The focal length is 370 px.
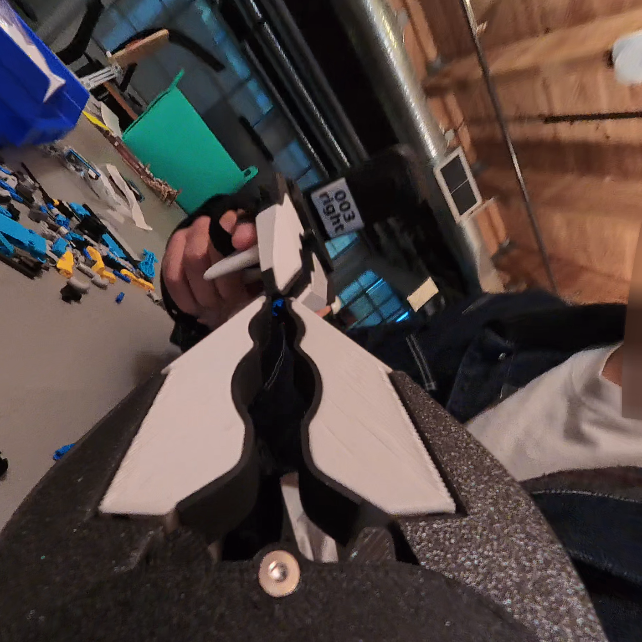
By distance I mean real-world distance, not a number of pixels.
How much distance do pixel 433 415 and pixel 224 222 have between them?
0.19 meters

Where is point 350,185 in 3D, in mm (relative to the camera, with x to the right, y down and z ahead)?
(19, -98, 275)

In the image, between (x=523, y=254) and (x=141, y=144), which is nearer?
(x=141, y=144)

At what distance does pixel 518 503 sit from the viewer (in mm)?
68

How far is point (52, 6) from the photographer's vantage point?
4412 millimetres

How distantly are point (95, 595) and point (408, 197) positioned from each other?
269 millimetres

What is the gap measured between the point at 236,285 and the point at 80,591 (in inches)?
8.02

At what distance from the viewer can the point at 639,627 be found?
221 millimetres

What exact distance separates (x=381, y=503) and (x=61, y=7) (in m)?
6.77

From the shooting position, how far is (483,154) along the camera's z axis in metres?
4.42

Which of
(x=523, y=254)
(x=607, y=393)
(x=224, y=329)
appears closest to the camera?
(x=224, y=329)

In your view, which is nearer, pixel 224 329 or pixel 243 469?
pixel 243 469

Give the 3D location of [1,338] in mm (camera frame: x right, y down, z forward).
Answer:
(-200, 11, 209)

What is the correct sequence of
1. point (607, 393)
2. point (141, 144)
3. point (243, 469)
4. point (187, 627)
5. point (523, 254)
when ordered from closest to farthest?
point (187, 627) → point (243, 469) → point (607, 393) → point (141, 144) → point (523, 254)

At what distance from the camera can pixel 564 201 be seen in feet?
12.66

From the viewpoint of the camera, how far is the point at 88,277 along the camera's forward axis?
359mm

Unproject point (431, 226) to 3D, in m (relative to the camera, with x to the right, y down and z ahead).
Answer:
(1.462, -1.279, 5.230)

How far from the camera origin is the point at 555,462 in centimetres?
31.1

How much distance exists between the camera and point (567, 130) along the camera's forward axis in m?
3.44

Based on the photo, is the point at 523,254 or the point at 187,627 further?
the point at 523,254

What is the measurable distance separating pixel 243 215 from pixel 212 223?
0.02 meters

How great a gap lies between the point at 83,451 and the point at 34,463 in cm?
15.4

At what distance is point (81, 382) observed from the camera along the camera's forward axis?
0.24m
